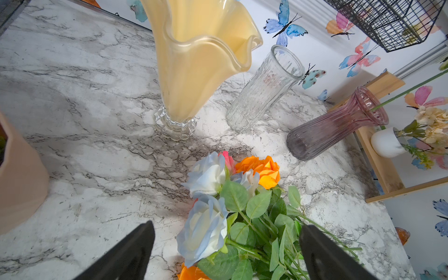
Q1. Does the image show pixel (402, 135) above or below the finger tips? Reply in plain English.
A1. In the image, pixel (402, 135) is above the finger tips.

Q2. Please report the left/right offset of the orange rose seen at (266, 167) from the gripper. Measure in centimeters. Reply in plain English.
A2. Lining my fingers up with the orange rose seen at (266, 167) takes a sideways move of 7.6 centimetres right.

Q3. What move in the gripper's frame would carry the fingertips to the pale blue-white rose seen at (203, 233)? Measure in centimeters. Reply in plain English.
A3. In gripper coordinates, the offset from the fingertips to the pale blue-white rose seen at (203, 233) is 2.6 centimetres left, 7.7 centimetres down and 5.2 centimetres forward.

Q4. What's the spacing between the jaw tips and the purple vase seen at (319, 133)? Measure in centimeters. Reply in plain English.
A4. From the fingertips, the distance to the purple vase comes to 39.4 centimetres.

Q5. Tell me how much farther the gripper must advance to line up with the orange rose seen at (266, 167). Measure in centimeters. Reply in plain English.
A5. The orange rose seen at (266, 167) lies ahead of the gripper tips, along the gripper axis, by 18.0 centimetres.

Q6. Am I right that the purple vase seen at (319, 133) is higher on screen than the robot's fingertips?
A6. Yes.

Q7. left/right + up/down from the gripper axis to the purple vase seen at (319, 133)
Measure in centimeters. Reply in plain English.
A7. In gripper coordinates, pointing the fingers straight at the purple vase seen at (319, 133) calls for a shift of 23.9 centimetres right and 7.3 centimetres down.

